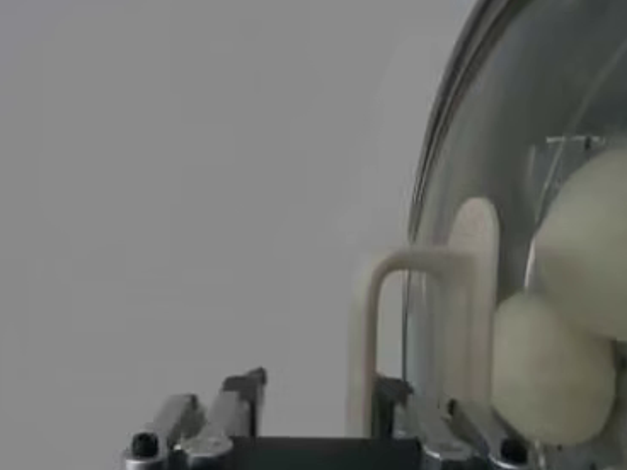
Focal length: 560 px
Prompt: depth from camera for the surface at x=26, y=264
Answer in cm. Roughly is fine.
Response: 49 centimeters.

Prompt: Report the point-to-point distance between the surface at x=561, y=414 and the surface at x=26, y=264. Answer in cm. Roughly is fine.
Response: 44 centimeters.

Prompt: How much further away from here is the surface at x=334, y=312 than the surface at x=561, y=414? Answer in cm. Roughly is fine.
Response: 27 centimeters.

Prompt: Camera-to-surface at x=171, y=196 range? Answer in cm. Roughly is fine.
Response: 51 centimeters.

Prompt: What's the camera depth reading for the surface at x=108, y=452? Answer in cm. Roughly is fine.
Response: 50 centimeters.

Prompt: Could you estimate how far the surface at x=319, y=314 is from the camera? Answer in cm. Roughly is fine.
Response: 52 centimeters.

